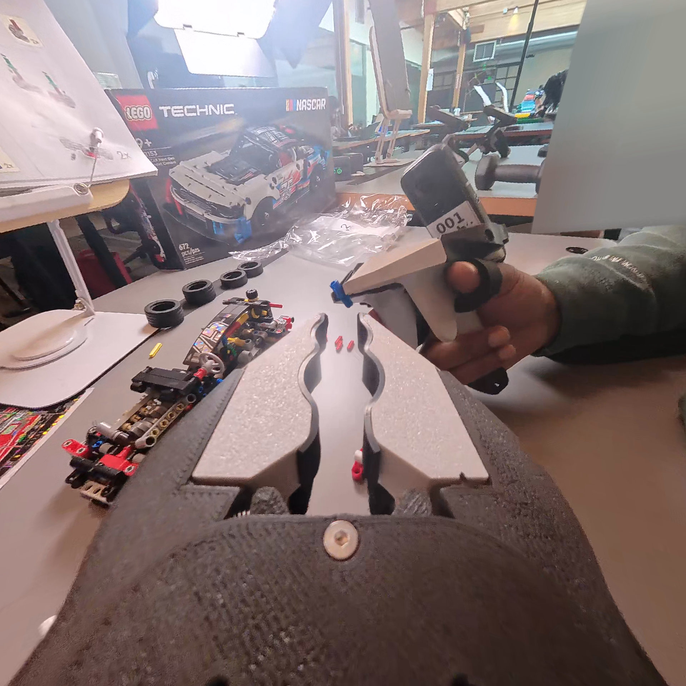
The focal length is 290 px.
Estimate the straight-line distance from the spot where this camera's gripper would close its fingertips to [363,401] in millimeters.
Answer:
131

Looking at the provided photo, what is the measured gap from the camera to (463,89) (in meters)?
4.917

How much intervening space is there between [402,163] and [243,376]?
1.251m

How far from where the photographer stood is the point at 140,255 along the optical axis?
2663 millimetres

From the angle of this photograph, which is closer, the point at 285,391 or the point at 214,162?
the point at 285,391

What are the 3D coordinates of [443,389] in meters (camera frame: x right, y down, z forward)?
(0.031, 0.014, 0.088)

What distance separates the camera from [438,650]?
39 mm

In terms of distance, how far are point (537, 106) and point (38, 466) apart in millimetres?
4653

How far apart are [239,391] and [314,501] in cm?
14.3

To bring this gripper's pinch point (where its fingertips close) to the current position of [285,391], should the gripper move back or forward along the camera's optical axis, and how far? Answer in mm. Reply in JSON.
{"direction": "back", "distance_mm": 66}

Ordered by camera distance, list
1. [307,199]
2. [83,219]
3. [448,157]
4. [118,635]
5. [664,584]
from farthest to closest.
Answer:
[83,219], [307,199], [448,157], [664,584], [118,635]

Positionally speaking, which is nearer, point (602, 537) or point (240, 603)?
point (240, 603)

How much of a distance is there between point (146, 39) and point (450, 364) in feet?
2.143

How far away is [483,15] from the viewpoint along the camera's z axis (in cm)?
456.2

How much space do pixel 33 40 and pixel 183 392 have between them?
42.6 centimetres

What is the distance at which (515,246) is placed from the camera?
20.88 inches

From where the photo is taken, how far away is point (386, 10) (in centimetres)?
93.7

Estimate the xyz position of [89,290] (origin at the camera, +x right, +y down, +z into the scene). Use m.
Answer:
(-1.616, -0.336, 1.835)

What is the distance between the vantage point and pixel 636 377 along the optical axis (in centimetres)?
26.4

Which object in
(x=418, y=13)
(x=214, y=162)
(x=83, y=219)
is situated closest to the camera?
(x=214, y=162)

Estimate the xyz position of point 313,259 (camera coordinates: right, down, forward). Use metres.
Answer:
(-0.056, -0.159, 0.547)

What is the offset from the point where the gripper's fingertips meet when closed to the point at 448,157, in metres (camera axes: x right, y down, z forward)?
(0.081, -0.129, 0.070)

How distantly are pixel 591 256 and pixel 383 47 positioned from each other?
1108mm

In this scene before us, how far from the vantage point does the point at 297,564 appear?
0.155 ft

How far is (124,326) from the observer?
388 millimetres

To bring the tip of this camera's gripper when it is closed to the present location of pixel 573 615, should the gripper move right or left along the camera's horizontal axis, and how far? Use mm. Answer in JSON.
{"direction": "right", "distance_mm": 34}

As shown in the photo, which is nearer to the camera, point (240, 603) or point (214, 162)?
point (240, 603)
